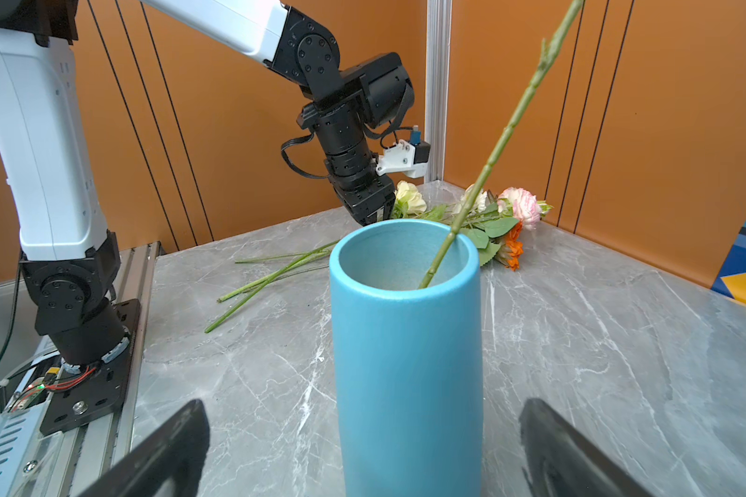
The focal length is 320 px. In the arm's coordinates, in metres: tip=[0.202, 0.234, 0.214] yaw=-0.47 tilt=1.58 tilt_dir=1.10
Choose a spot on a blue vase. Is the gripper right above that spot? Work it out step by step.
Blue vase: at (407, 335)
Going straight down, the gripper lands: below the image
Error right in the image ≈ 0.019 m
Error up in the image ≈ 0.035 m
Image right, in the arm's axes = (cos(yaw), sin(yaw)) = (cos(-0.47), sin(-0.47)) = (0.892, -0.453)
Image up, in the arm's axes = (-sin(yaw), cos(yaw)) = (0.453, 0.892)
Move = error right · image right + error up · image up = 0.019 · (0.892, -0.453) + 0.035 · (0.453, 0.892) = (0.033, 0.023) m
Goal = tip + move = (0.202, 0.234) + (0.033, 0.023) = (0.235, 0.257) m
Distance to move = √(0.033² + 0.023²) = 0.040 m
Lined up (within 0.02 m)? 0.040 ≥ 0.02, so no
